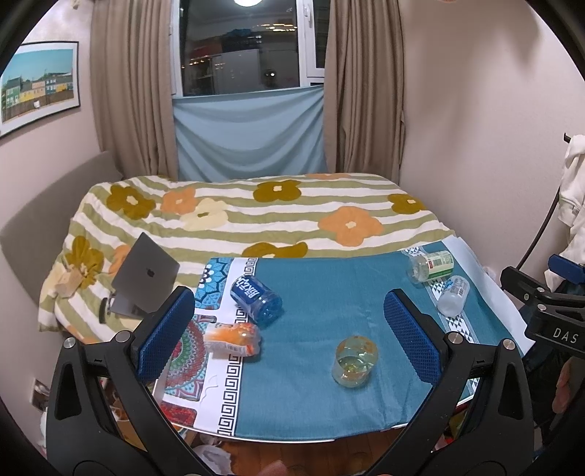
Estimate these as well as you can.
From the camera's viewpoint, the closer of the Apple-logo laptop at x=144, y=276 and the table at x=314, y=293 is the table.
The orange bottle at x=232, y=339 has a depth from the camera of 0.304 m.
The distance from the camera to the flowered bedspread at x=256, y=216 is 1.017 m.
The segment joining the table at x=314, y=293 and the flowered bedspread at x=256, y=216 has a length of 0.635 m.
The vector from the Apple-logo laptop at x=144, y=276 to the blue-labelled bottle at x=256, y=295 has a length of 0.477 m.
